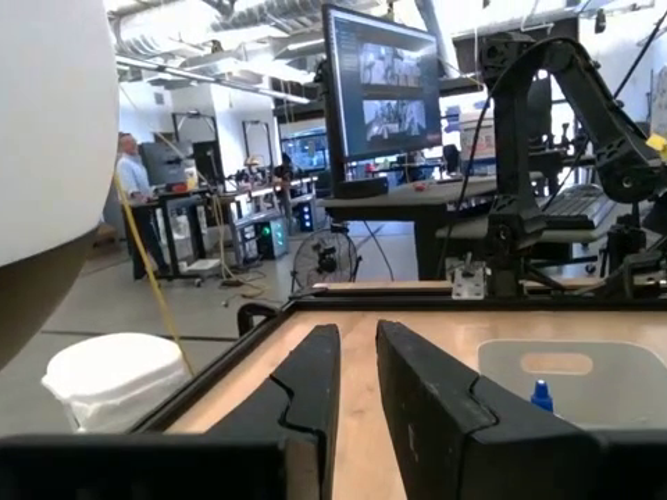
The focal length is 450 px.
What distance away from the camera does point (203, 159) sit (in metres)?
4.54

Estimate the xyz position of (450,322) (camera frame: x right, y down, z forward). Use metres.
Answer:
(0.175, 0.109, 0.682)

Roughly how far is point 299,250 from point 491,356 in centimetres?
313.3

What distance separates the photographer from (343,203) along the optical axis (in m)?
1.30

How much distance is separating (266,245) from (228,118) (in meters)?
1.54

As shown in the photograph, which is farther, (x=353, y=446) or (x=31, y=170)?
(x=353, y=446)

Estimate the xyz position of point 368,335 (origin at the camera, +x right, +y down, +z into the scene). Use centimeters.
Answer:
(5.2, 12.7, 67.0)

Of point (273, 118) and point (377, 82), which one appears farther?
point (273, 118)

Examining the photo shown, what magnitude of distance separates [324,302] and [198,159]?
4096 millimetres

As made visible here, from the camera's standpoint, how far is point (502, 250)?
71.8 cm

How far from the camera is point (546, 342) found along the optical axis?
15.95 inches

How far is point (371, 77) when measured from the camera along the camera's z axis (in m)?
1.33

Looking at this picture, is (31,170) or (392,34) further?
(392,34)

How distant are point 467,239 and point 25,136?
1.04 metres

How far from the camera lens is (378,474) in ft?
1.23

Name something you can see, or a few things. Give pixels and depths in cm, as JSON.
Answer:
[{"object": "tray", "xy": [587, 378], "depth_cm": 38.7}]

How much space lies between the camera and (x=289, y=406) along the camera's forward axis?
65mm

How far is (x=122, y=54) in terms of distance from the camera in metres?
4.64
